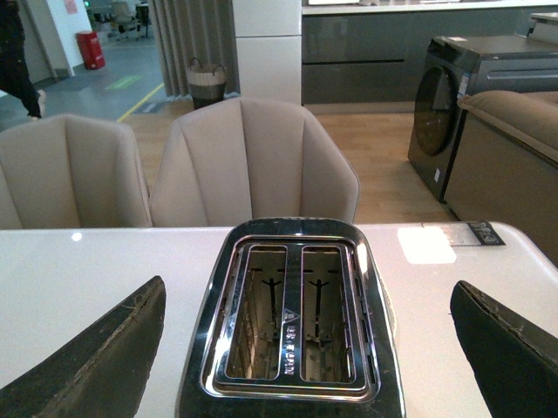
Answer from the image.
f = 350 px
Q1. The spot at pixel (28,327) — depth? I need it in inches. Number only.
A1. 20.5

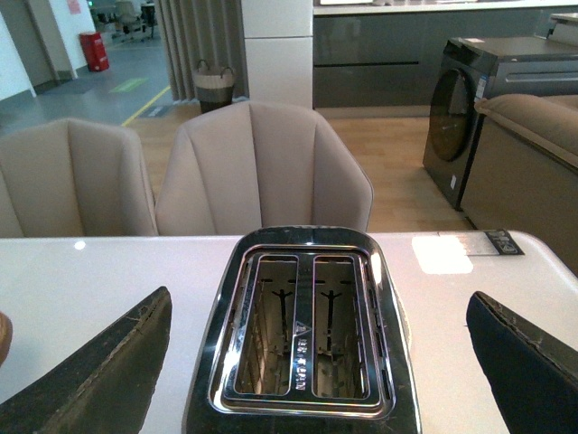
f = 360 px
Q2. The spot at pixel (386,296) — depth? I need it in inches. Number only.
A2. 12.0

